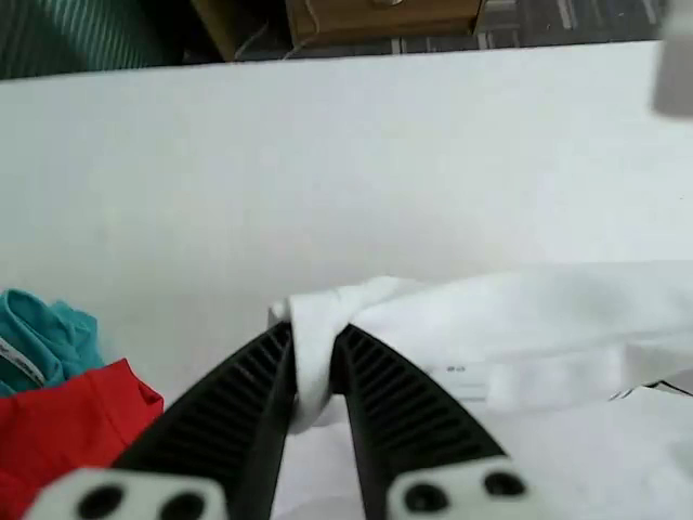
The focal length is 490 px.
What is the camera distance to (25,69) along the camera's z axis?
0.645 metres

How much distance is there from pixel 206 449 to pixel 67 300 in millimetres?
377

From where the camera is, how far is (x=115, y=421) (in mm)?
299

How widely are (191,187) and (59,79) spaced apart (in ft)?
0.645

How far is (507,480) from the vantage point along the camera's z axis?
0.247 ft

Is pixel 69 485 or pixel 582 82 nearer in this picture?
pixel 69 485

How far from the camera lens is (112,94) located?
1.564ft

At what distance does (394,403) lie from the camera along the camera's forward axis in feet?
0.323

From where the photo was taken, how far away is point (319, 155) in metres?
0.443

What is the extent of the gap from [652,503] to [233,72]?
0.494 metres

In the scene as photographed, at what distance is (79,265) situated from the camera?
0.414 meters

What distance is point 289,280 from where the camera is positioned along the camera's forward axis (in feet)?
1.314

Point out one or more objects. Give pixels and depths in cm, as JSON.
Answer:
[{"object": "red shirt", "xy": [65, 434], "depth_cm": 28.6}, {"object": "teal shirt", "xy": [38, 330], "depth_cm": 33.2}]

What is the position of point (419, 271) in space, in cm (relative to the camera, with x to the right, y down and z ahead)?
(6.0, 1.0, 39.8)

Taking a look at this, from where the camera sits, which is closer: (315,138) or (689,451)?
(689,451)

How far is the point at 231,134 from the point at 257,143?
27 mm

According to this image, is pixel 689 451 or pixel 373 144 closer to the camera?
pixel 689 451

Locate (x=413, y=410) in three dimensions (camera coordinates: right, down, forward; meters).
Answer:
(0.013, 0.029, 0.096)
